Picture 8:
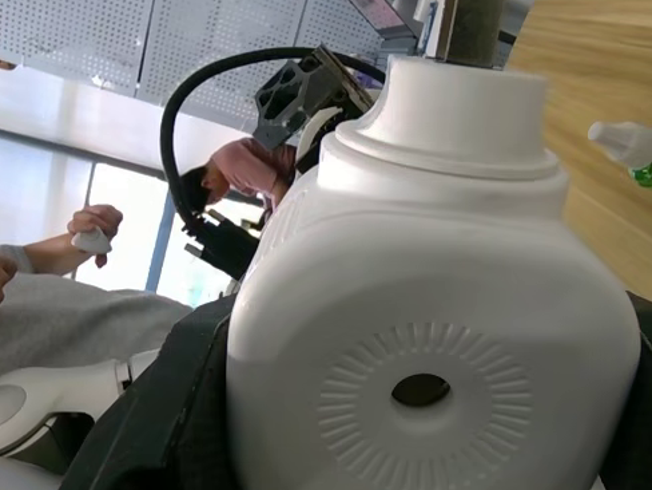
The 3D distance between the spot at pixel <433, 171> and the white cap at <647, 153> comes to 300 mm.
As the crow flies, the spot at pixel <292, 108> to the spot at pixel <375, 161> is 199 mm.
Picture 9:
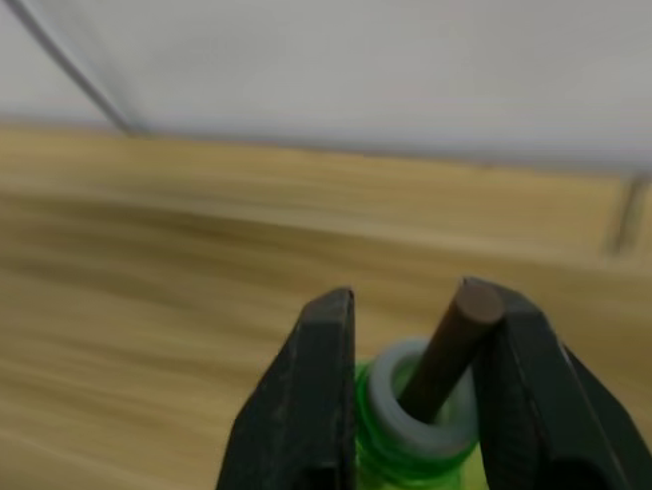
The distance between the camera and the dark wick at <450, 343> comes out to 76 mm.
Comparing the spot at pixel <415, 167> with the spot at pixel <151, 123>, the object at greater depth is the spot at pixel <151, 123>.
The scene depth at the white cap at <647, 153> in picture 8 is 301 mm.
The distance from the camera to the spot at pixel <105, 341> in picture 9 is 282 mm.
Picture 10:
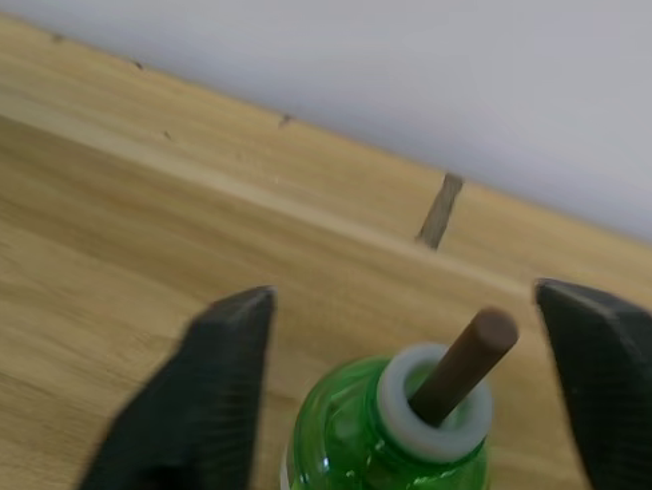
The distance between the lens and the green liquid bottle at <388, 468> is 90 mm.
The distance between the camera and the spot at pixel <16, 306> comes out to 140 mm.
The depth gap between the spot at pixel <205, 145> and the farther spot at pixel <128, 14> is 41 mm.
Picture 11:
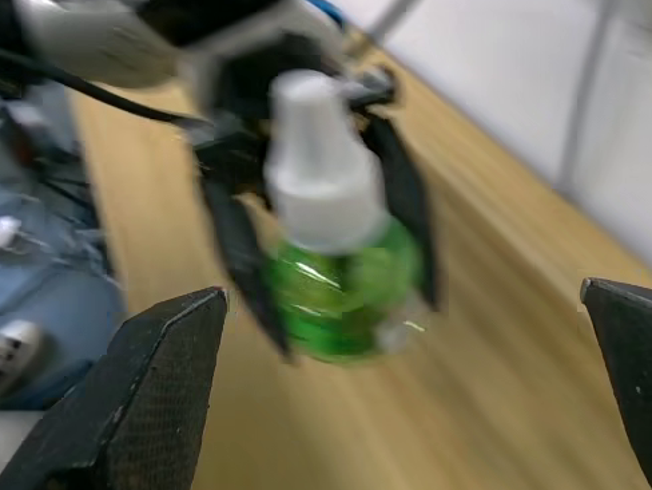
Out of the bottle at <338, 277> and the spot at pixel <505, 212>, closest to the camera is the bottle at <338, 277>.
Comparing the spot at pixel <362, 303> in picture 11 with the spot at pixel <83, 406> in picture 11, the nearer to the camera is the spot at pixel <83, 406> in picture 11.
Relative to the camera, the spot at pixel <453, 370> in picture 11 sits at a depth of 282 mm.
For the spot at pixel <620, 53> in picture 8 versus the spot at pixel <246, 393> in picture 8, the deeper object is the spot at pixel <620, 53> in picture 8.
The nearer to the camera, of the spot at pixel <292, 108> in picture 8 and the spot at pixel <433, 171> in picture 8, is the spot at pixel <433, 171> in picture 8.
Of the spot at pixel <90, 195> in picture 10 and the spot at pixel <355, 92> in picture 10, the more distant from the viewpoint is the spot at pixel <355, 92> in picture 10.
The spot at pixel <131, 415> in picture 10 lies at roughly 70 mm from the camera.
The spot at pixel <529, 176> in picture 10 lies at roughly 248 mm from the camera.
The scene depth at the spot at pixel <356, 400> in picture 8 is 71 mm.
